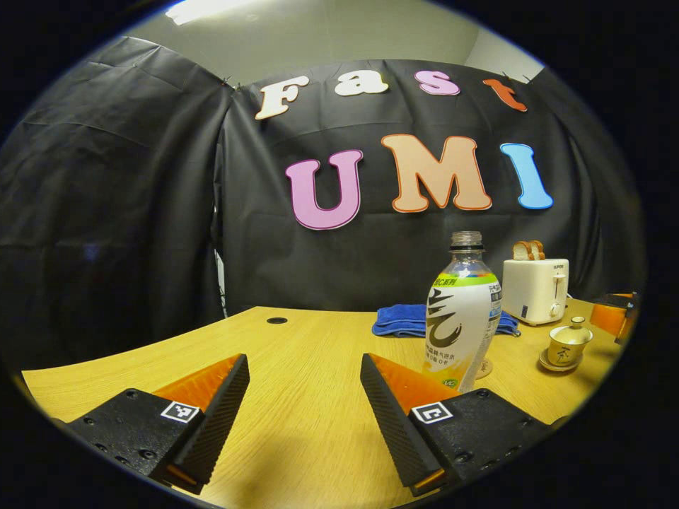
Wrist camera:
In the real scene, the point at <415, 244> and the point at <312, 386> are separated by 0.61m, point to point.
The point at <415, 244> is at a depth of 0.74m.
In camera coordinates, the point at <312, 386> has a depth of 0.26m.
